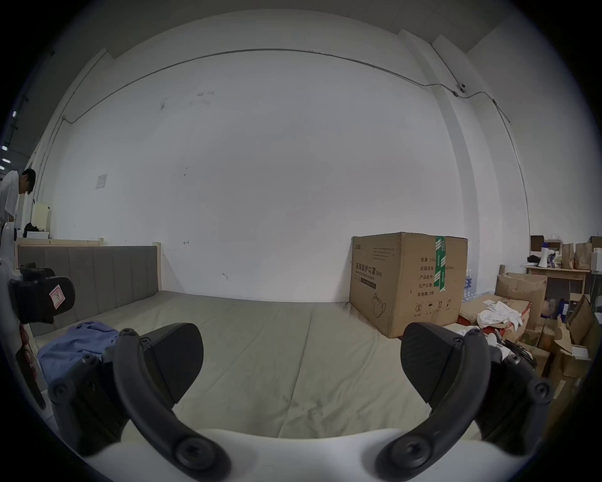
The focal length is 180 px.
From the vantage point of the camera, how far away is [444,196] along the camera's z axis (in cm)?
138.1

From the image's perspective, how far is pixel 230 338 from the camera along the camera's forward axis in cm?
64.0

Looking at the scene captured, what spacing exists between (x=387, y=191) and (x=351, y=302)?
925 mm

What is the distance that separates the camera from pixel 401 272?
0.697m

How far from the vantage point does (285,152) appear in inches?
49.68

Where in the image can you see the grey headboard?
(107, 277)

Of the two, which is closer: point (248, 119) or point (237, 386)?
point (237, 386)

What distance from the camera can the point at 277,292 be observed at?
4.059 feet

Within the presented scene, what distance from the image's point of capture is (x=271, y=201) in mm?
1248

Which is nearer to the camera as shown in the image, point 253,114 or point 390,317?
point 390,317

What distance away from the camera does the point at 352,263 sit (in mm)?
1291

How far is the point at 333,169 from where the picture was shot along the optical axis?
1290mm

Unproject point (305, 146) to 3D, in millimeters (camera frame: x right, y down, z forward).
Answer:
(39, -749, 1276)

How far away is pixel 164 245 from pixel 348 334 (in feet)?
4.706

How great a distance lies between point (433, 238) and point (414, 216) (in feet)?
2.456

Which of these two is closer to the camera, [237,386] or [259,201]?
[237,386]

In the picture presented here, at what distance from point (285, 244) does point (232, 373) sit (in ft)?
3.014

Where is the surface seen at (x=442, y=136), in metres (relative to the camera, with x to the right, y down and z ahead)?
(1.665, -1.225, 1.411)
